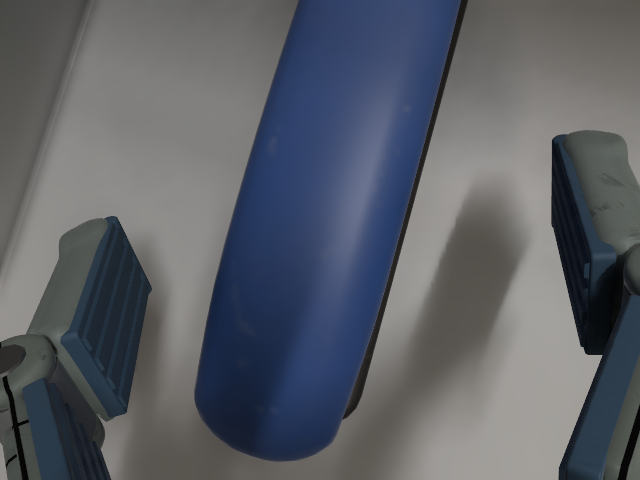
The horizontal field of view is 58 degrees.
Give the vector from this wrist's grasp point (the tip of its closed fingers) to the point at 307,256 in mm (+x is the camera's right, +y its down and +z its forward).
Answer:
(-5, 5, -13)

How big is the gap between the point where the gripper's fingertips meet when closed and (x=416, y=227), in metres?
0.05

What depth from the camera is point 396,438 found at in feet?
0.56

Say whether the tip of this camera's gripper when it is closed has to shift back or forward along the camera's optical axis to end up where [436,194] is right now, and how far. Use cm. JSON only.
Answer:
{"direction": "forward", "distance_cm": 4.2}

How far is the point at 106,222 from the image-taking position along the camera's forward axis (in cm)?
13.0

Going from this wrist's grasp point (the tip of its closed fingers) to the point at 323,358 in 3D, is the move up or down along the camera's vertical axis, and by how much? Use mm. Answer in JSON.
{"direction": "down", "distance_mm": 25}

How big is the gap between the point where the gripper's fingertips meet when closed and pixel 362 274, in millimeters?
16

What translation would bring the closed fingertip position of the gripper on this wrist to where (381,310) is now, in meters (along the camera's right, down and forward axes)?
(0.015, 0.021, 0.037)

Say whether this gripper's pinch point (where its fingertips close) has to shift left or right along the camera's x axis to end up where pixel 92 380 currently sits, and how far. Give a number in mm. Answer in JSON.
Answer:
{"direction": "left", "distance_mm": 44}

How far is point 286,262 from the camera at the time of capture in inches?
4.53

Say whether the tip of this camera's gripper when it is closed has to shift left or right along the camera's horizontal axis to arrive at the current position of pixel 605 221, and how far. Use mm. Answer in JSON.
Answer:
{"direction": "right", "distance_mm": 43}

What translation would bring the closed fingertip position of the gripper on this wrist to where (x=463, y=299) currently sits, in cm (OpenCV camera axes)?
(3.9, 1.9, 4.1)

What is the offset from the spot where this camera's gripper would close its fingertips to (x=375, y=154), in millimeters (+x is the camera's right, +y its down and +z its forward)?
(8, -16, -12)

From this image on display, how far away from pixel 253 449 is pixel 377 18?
3.66 inches

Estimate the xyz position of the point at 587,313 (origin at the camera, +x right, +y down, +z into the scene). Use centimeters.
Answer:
(4.4, 1.2, 9.3)

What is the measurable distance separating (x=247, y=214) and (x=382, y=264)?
0.03 m

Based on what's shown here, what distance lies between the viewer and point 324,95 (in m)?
0.12

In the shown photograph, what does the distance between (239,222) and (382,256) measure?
30mm

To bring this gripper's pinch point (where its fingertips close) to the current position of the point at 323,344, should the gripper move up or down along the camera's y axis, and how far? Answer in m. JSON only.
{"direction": "down", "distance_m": 0.022}

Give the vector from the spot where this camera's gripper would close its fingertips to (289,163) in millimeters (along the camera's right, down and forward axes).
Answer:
(-9, -14, -10)
